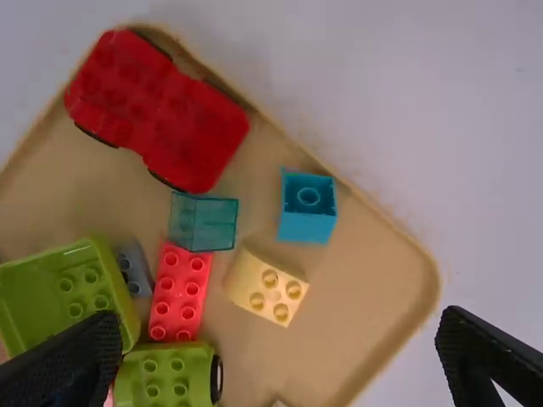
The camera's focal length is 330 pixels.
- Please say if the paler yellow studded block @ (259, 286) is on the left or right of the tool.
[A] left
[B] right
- A
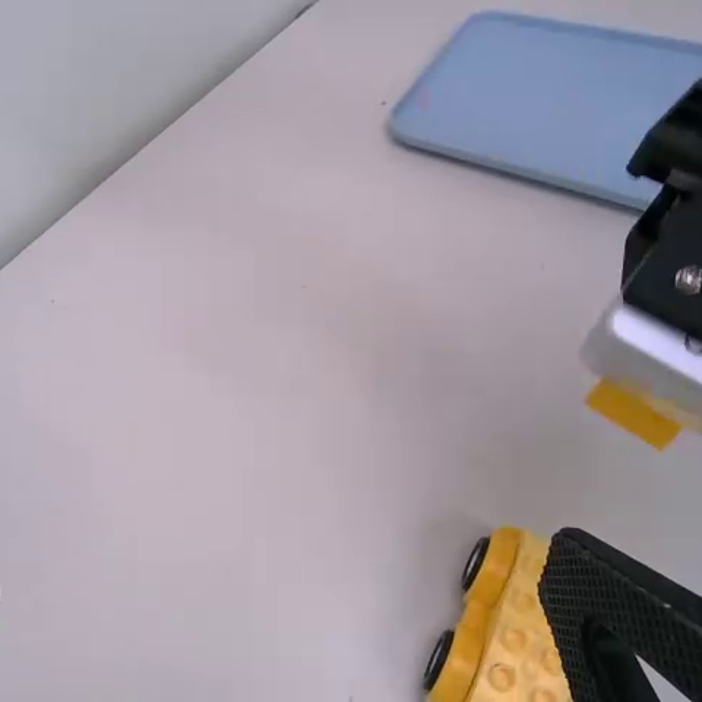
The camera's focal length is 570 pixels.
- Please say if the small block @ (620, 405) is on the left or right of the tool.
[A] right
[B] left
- A
